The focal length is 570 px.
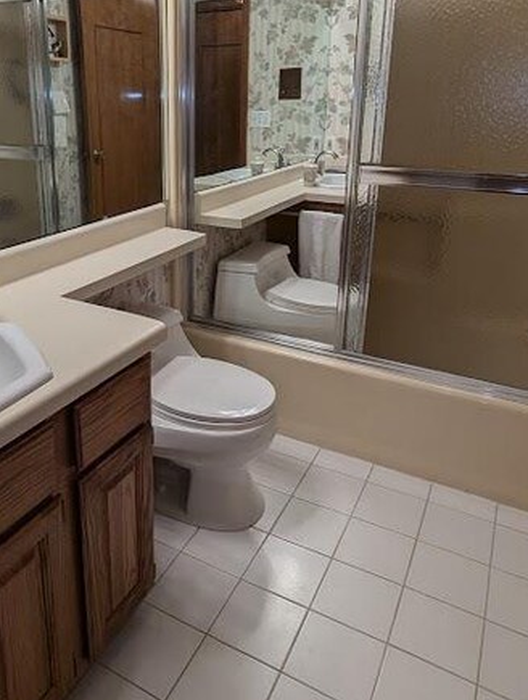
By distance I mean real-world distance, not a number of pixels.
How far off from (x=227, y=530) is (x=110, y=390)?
902 millimetres

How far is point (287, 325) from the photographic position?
8.09 feet

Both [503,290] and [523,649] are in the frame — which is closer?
[523,649]

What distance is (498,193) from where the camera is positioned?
1828 mm

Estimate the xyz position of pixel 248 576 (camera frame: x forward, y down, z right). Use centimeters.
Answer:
(176, 63, -6)

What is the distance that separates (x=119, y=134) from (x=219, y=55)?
61 centimetres

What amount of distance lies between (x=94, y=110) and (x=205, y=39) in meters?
0.59

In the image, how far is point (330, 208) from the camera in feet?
8.34

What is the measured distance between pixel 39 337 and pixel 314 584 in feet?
3.52

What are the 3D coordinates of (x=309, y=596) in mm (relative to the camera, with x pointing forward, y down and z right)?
(1723, 659, 111)

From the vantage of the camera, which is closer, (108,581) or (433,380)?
(108,581)

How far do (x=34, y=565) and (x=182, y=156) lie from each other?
1.55m

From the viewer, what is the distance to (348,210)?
6.66ft

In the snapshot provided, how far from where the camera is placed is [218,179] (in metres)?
2.33

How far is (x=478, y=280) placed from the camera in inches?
78.2

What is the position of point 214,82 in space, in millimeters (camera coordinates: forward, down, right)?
(2205, -1107, -203)

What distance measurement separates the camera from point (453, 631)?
5.50 ft

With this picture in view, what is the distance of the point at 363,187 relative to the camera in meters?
1.97

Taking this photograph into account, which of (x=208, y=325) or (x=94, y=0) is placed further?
(x=208, y=325)

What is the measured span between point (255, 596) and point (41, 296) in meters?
1.01

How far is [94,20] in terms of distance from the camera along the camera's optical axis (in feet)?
5.61

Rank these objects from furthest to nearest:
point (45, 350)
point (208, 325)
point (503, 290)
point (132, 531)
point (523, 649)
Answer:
point (208, 325)
point (503, 290)
point (523, 649)
point (132, 531)
point (45, 350)

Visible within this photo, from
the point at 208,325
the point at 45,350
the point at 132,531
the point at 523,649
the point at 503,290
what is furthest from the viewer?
the point at 208,325
